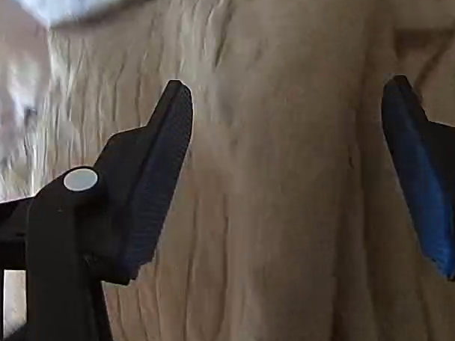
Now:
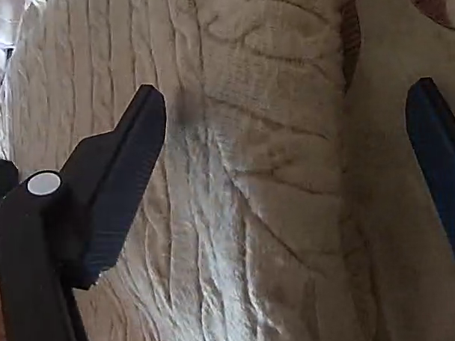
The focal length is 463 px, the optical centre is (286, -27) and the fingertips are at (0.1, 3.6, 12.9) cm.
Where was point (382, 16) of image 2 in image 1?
[446, 99]
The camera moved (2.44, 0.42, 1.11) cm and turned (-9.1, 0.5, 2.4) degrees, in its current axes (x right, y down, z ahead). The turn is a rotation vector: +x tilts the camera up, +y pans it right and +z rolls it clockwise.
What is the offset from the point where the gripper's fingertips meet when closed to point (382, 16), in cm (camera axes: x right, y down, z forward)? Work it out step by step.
In image 1: (446, 99)
Lens distortion: too large to triangulate
Estimated depth ≈ 13.6 cm
Right of the camera = (x − centre x) × depth / focal length = (382 − 286) × 13.6 / 463 = 2.8 cm
Down from the camera = (y − centre y) × depth / focal length = (16 − (-27)) × 13.6 / 463 = 1.3 cm
Offset = (right, down, depth) − fingertips = (2.8, 1.3, 13.6) − (0.1, 3.6, 12.9) = (2.7, -2.3, 0.7) cm
Is that point where the fingertips would close? no
